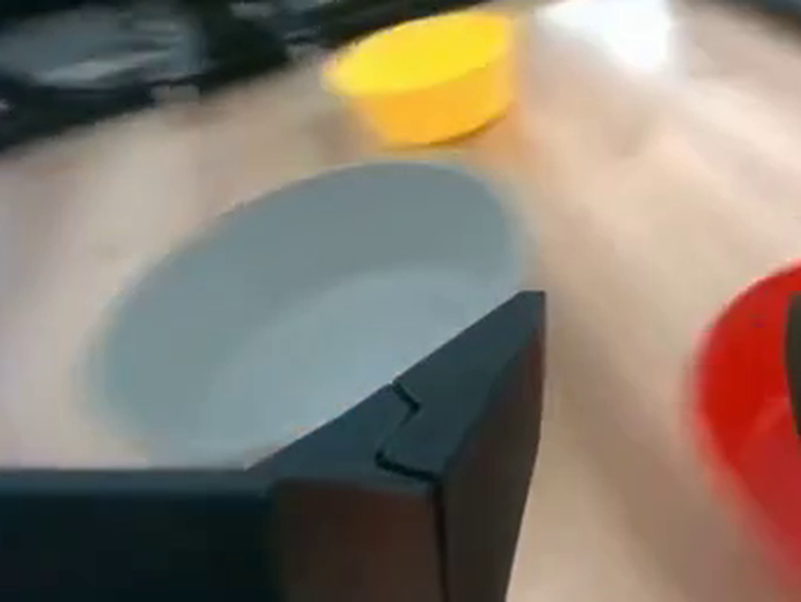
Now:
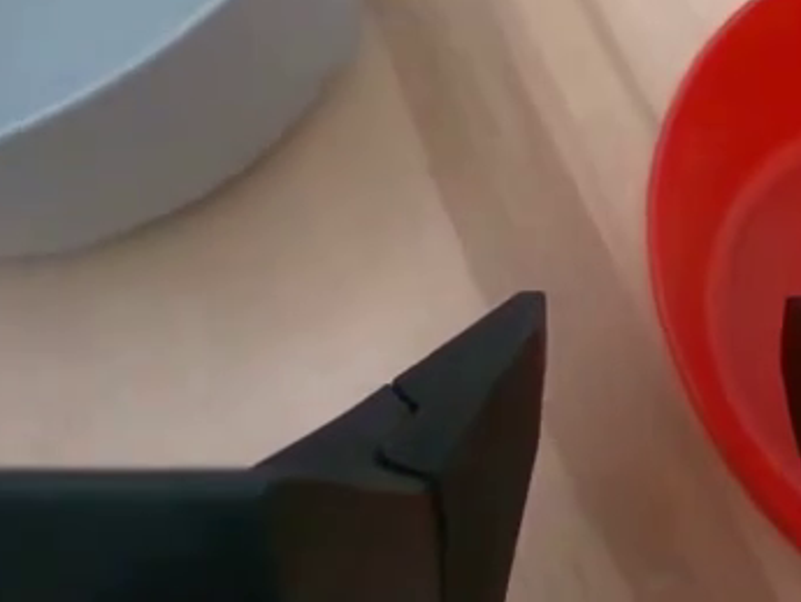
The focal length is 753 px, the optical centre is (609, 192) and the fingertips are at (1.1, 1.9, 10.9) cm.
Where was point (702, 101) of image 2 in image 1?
[715, 360]
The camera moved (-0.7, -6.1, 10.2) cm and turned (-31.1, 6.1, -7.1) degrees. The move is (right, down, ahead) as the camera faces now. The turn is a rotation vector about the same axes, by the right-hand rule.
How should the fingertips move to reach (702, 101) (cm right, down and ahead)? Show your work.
In image 1: (715, 360)
Lens distortion: small
Without the rotation = (715, 360) rotated by (31.1, -6.1, 7.1) degrees = (638, -52)
Shift in y = -52 - 101 = -153 px
Pixels from centre = -52 - 192 = -244 px
Depth = (focal length × move down - pixels from centre × move ahead) / shift = (753 × (-6.1) - (-244) × 10.2) / (-153) = (-4593.3 - (-2488.8)) / (-153) = -2104.5 / (-153) = 13.8 cm
Right of the camera = (x - centre x) × depth / focal length = (702 - 609) × 13.8 / 753 = 1.7 cm
Down from the camera = (y - centre y) × depth / focal length = (101 - 192) × 13.8 / 753 = -1.7 cm
From the fingertips = (right, down, depth) - fingertips = (1.7, -1.7, 13.8) - (1.1, 1.9, 10.9) = (0.6, -3.6, 2.9) cm
Between the fingers? no
